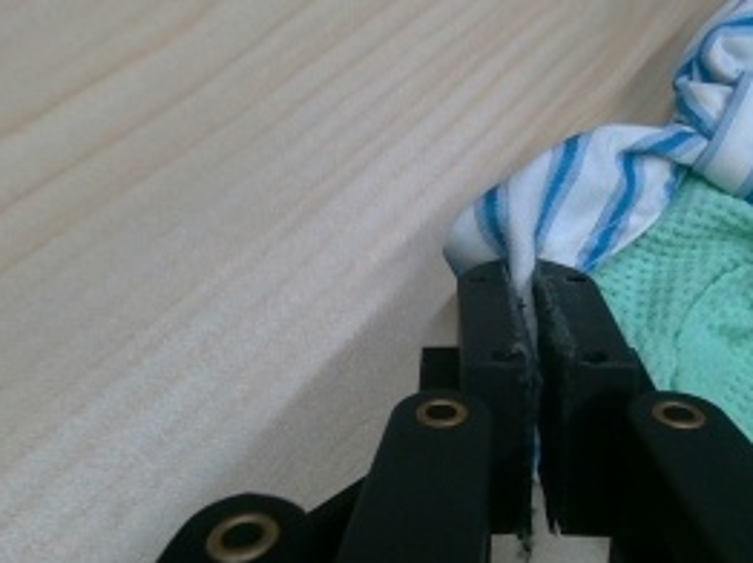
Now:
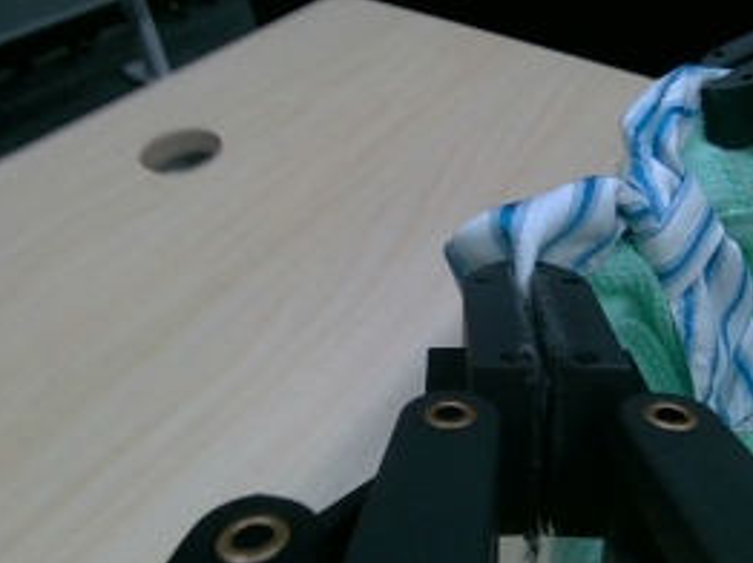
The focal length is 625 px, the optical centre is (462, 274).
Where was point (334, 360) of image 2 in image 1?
[376, 73]
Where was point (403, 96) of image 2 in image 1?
out of view
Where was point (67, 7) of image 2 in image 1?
out of view
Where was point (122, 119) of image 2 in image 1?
out of view
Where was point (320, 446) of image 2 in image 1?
[350, 233]
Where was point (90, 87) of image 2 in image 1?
out of view
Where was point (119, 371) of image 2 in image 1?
out of view
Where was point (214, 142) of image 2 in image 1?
out of view
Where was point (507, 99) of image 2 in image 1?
out of view
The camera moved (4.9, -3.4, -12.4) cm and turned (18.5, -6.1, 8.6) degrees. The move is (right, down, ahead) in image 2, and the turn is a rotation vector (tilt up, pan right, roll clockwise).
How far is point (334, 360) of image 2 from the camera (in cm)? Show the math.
Same point in image 1: (376, 73)
Lens distortion: small
With the camera's turn undone = (376, 73) rotated by (-18.5, 6.1, -8.6) degrees = (433, 291)
Disparity in x = 433 - 334 = 99 px
Pixels from centre = 433 - 462 = -29 px
Depth = (focal length · move right - pixels from centre · move ahead) / disparity = (625 · 4.9 - (-29) · (-12.4)) / 99 = (3062.5 - 359.6) / 99 = 2702.9 / 99 = 27.3 cm
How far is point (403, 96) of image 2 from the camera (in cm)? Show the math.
Same point in image 1: out of view, so can't triangulate
Estimated depth ≈ 42.9 cm
